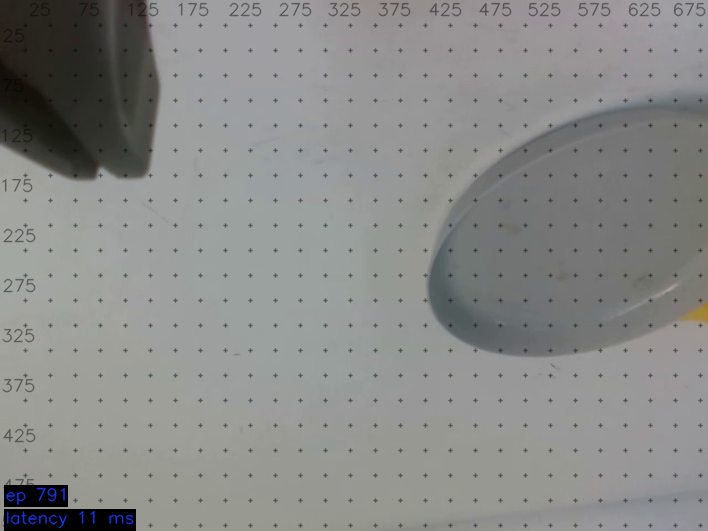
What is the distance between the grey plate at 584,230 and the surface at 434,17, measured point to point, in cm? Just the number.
15.9
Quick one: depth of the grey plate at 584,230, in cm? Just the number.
36.4
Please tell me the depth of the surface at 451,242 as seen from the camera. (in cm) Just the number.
36.0
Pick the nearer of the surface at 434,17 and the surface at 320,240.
surface at 434,17
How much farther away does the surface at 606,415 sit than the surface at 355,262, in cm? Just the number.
16.2
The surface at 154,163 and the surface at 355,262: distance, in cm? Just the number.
12.0
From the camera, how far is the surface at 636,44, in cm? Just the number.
28.2
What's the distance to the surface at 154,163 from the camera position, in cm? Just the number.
30.3
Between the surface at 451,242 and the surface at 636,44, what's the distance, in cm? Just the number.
13.1
